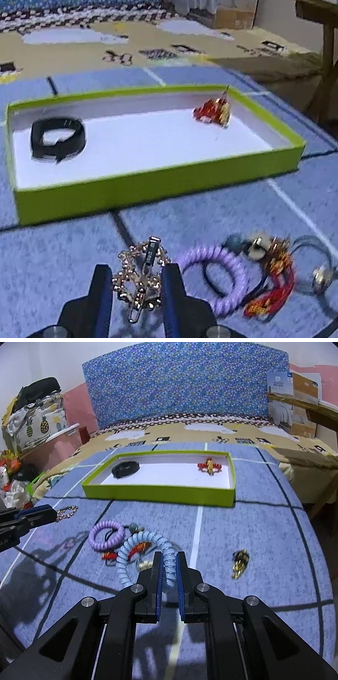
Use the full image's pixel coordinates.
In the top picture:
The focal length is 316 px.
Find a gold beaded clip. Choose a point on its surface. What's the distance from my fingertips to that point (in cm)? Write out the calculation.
Where the fingertips would meet: pixel (134, 274), depth ~ 13.1 cm
Gold beaded clip: pixel (140, 283), depth ~ 12.9 cm
Forward = object depth - fingertip depth = 12.9 - 13.1 = -0.2 cm
Right of the fingertips ~ 0.2 cm
Down from the fingertips ~ 0.4 cm
Total distance = sqrt(forward**2 + right**2 + down**2) = sqrt((-0.2)**2 + 0.2**2 + 0.4**2) = 0.5 cm
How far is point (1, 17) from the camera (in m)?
1.114
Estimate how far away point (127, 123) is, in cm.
34.7
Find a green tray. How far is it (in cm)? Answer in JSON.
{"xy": [155, 194], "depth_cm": 24.8}
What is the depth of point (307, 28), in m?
1.127
